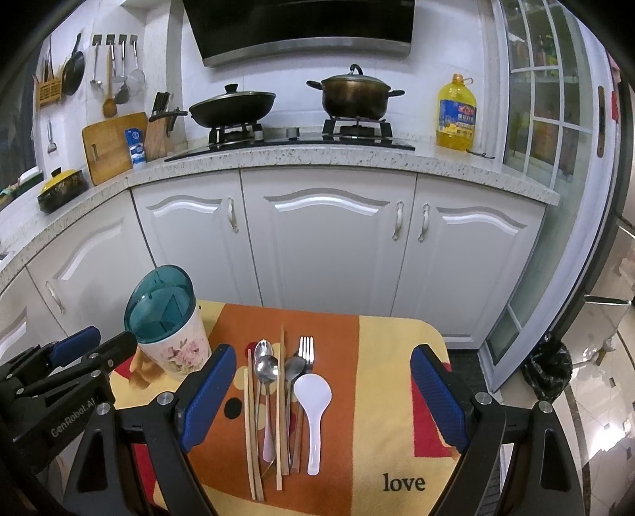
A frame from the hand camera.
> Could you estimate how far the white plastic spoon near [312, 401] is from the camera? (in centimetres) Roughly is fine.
30 cm
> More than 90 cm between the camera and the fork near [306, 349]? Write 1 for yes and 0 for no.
0
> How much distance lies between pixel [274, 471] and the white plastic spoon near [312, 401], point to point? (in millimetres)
110 mm
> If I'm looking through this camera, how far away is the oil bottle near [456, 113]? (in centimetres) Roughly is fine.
68 cm
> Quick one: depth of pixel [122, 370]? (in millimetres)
322 mm
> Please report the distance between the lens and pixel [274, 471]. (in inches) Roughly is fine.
9 in
